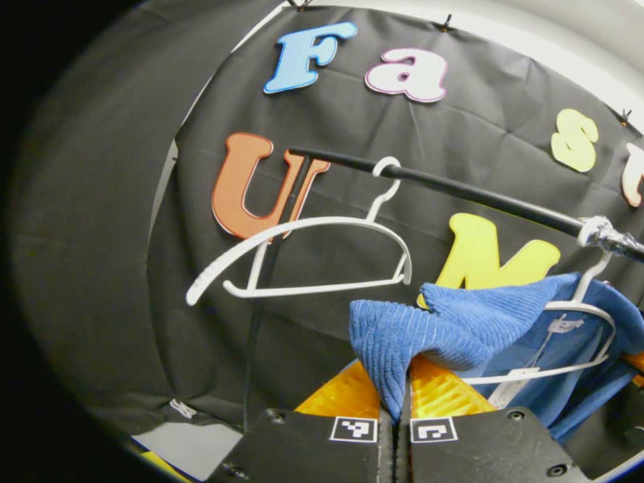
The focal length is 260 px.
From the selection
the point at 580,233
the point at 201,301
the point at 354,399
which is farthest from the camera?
the point at 201,301

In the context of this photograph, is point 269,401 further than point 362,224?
Yes

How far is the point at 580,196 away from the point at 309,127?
2.440 ft

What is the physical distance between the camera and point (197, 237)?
651mm

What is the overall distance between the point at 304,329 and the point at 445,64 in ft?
2.839

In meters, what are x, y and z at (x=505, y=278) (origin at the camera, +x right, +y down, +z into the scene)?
(0.421, 0.105, 0.490)

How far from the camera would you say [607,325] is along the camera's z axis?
0.378ft

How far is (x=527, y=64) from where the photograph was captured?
0.406 meters

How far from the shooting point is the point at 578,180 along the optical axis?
0.410 metres

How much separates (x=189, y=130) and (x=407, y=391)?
2.627 ft

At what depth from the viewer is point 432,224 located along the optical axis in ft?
1.720

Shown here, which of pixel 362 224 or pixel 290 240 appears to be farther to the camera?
pixel 290 240

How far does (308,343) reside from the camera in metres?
0.619

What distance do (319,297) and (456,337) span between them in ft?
1.644

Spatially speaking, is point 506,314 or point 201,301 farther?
point 201,301

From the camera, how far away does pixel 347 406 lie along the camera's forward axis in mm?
80

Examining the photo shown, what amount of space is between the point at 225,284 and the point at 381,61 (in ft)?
2.226

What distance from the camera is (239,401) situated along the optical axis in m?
0.847

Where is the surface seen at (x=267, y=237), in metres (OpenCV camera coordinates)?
(-0.041, -0.003, 0.190)

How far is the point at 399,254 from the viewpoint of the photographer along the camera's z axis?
0.547 m

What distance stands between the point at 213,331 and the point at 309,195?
1.793 ft

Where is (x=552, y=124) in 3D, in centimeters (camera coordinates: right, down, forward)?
(58.2, -37.0, 41.5)

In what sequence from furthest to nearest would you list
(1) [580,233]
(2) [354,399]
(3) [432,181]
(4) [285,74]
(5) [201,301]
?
1. (5) [201,301]
2. (4) [285,74]
3. (3) [432,181]
4. (1) [580,233]
5. (2) [354,399]
